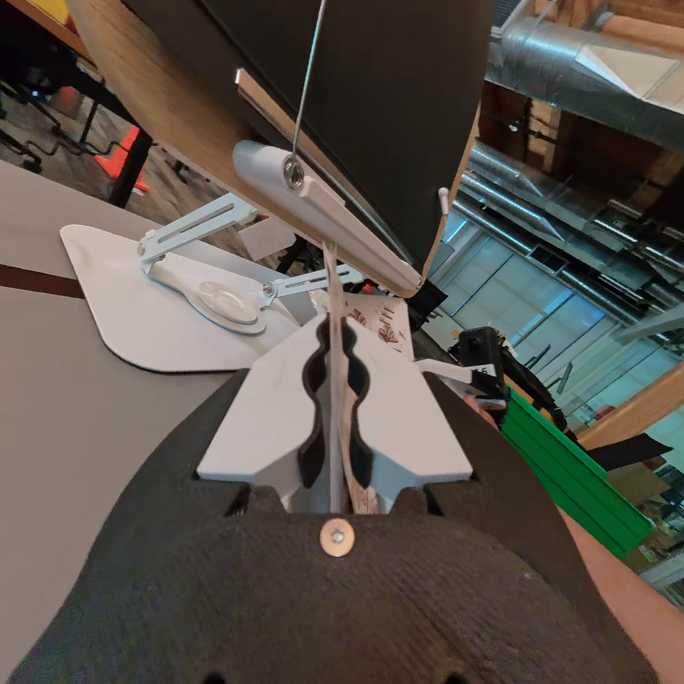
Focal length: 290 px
1. Which one is closer to the lens, the tilted dark screen at (370, 92) or the thin pale sheet at (334, 342), in this image? Tell me briefly.
The thin pale sheet is nearer.
2. Find the real distance, not the image one, between the grey table at (55, 407) and the thin pale sheet at (334, 342). Answer in mm. Tell me briefly.
About 128mm, straight-line.
3. I'd like to know the distance between the white monitor stand at (148, 318) and the tilted dark screen at (370, 92). Answer in mm. Tell me briefly.
Looks like 203mm.
4. Answer this for the image: the spot at pixel (617, 79) closer to the camera than the grey table at (55, 407)?
No
5. how far apart the spot at pixel (108, 124) and the spot at pixel (659, 321)
Answer in mm. Tell me briefly.
I'd say 7025mm.
6. Determine the distance from the spot at pixel (109, 523) to the spot at pixel (107, 471). Answer in mm. Tell me briefly.
Roughly 88mm in a straight line.
